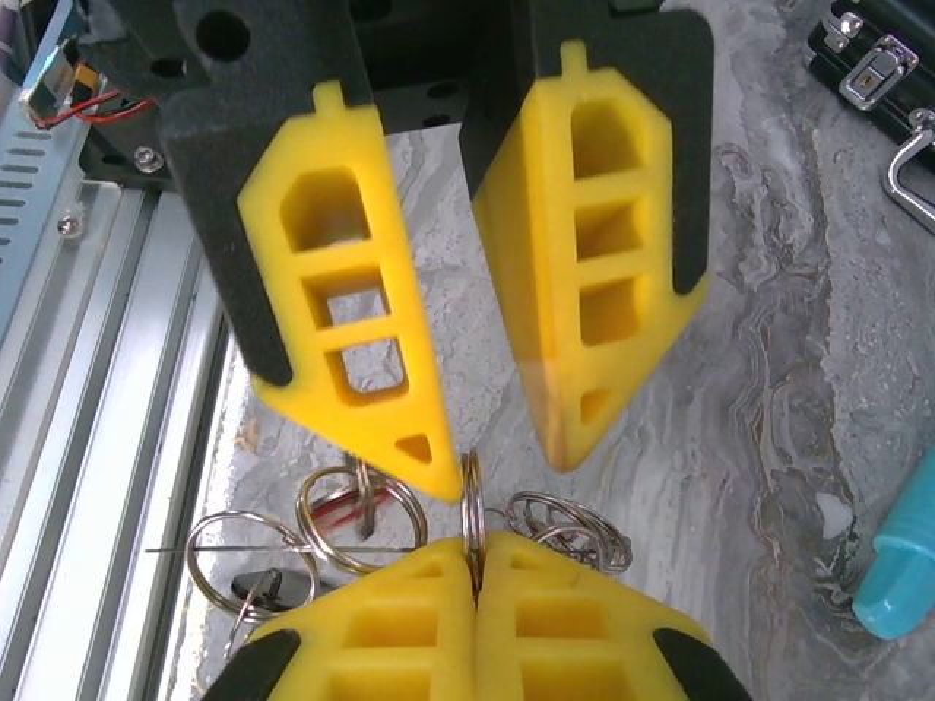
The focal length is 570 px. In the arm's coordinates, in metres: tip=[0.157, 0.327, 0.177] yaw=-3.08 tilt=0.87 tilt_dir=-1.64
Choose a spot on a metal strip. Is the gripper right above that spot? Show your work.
Metal strip: at (73, 634)
Going straight down, the gripper lands at: (418, 592)
Gap right in the image ≈ -0.132 m
Gap up in the image ≈ -0.014 m
Image right, in the arm's axes = (cos(yaw), sin(yaw)) = (cos(-3.08), sin(-3.08)) = (-0.998, -0.062)
Image up, in the arm's axes = (-sin(yaw), cos(yaw)) = (0.062, -0.998)
Move = gap right × image right + gap up × image up = -0.132 × (-0.998, -0.062) + (-0.014) × (0.062, -0.998) = (0.131, 0.022) m
New position = tip + move = (0.157, 0.327) + (0.131, 0.022) = (0.288, 0.349) m
Distance to move = √(0.131² + 0.022²) = 0.133 m
Lined up (within 0.02 m)? 0.133 ≥ 0.02, so no
